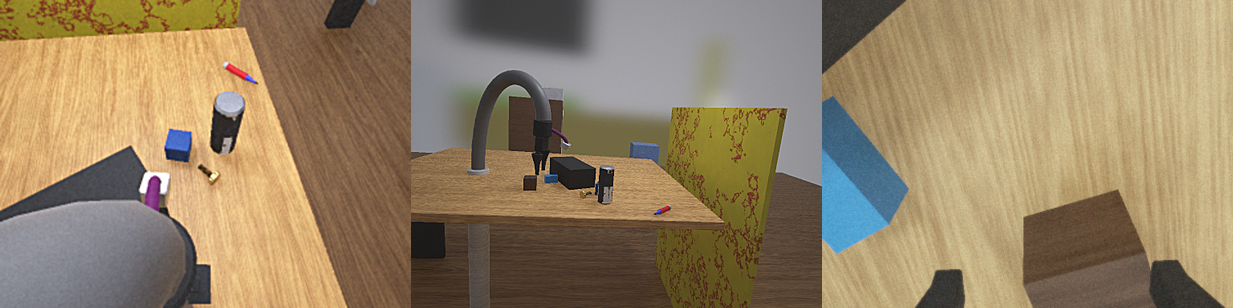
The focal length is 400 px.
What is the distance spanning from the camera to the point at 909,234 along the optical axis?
0.200 m

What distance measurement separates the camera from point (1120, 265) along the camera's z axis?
5.84 inches

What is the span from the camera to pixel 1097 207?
18.2 cm

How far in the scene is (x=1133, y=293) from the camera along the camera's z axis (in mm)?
154

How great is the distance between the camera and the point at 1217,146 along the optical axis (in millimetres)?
181

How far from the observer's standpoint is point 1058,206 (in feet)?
0.634

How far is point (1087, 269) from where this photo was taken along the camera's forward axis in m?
0.149

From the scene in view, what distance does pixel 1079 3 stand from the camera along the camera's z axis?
0.512 feet

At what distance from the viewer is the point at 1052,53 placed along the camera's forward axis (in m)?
0.164
